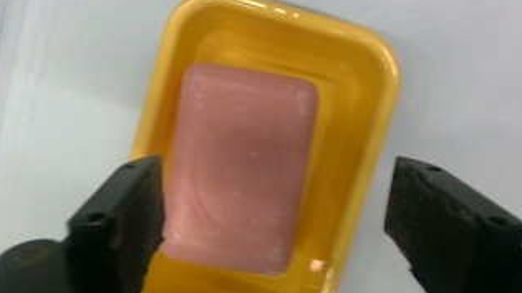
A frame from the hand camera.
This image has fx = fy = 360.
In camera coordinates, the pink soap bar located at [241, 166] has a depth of 0.13m.
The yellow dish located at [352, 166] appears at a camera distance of 0.14m.
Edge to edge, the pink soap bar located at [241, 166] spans 0.05m.
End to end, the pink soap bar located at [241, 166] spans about 0.07m.
